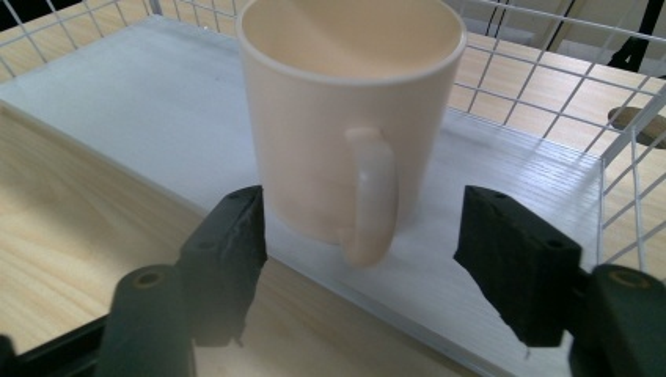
Point (x=117, y=277) vs point (x=421, y=146): is the first one farther from the camera? (Y/N)
Y
So how far away from us is the cream mug located at (x=351, y=118) in this picture?
Approx. 108 millimetres
Less than 100 millimetres between the lens and point (x=575, y=277)? (Y/N)
Y
What's the range from the camera to point (x=292, y=245)?
Approx. 164 millimetres
the depth at point (x=459, y=305)?
Approx. 148 millimetres
Is distance camera to point (x=102, y=41) smaller than 100 millimetres? (Y/N)
N
